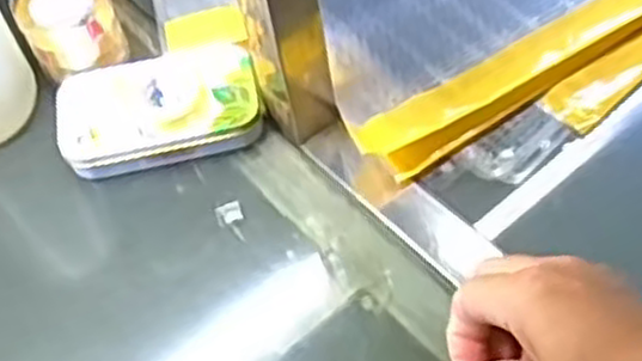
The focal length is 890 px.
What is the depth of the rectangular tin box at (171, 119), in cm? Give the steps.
Edges: (56, 134), (258, 88)
Physical span ≈ 11.8 cm
Span in pixels = √((258 − 56)² + (134 − 88)²) = 207 px
Distance = focal length × physical span / span in pixels = 890 × 11.8 / 207 = 50.7 cm
